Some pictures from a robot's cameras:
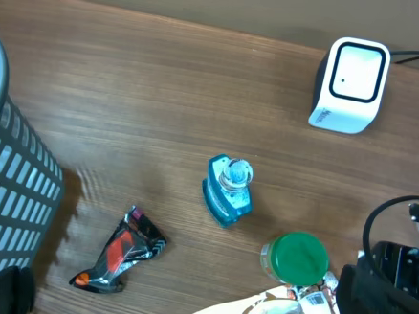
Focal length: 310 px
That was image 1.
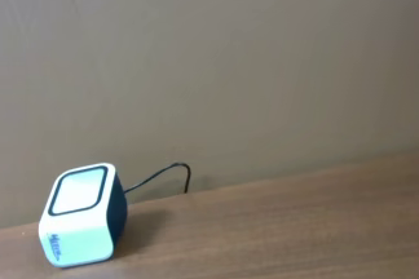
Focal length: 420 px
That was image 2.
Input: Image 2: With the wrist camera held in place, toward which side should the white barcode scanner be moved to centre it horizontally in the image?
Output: Right.
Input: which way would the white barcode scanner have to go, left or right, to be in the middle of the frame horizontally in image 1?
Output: Left.
